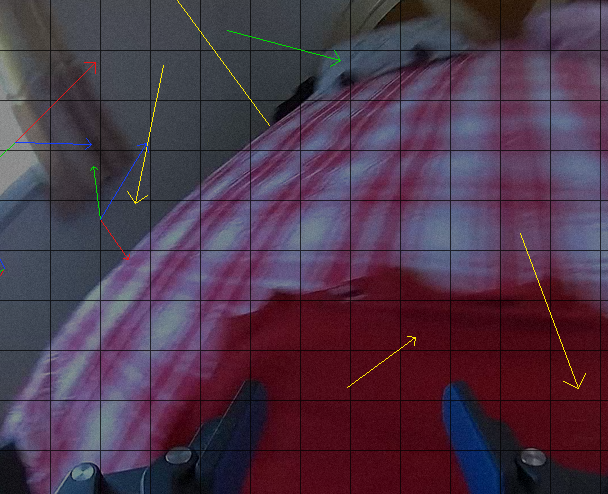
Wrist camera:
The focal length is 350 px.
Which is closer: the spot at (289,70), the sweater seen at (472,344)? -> sweater seen at (472,344)
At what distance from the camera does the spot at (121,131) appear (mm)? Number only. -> 1355
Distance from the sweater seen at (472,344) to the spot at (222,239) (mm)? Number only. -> 413
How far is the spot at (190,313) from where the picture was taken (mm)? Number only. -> 426
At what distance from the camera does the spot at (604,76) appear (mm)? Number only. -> 533
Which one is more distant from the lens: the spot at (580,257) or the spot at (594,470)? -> spot at (580,257)
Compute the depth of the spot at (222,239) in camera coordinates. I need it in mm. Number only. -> 541
